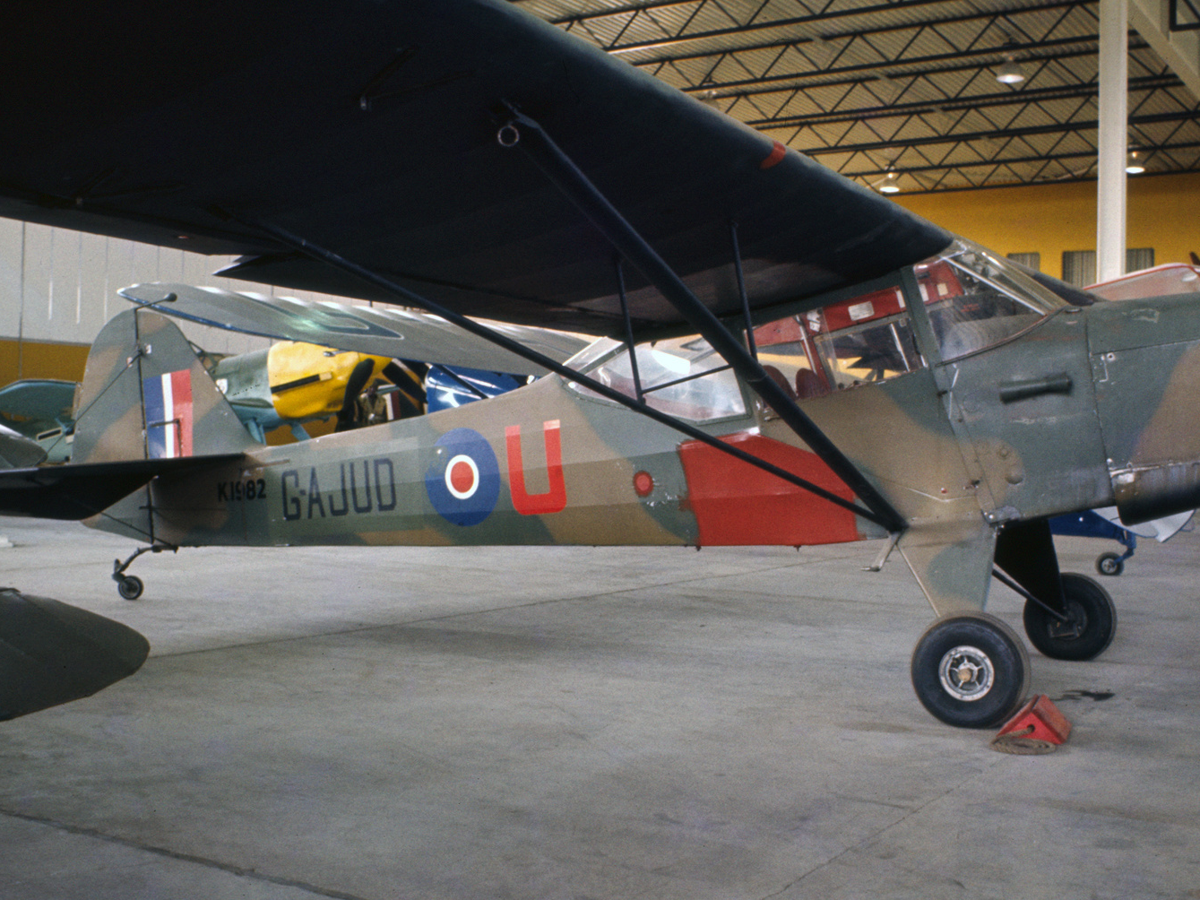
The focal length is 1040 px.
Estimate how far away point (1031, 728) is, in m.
3.557
